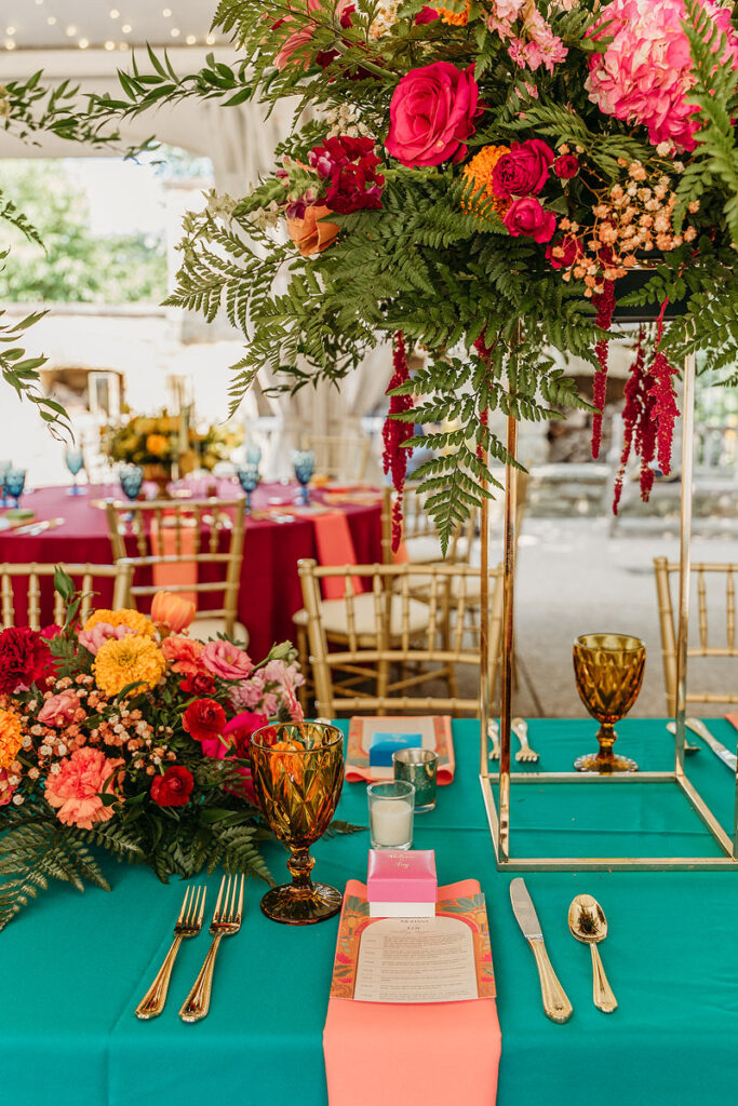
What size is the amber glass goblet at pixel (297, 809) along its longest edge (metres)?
0.18 m
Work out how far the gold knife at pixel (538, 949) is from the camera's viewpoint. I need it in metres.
1.24 m
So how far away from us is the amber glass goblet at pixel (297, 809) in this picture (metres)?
1.29 m
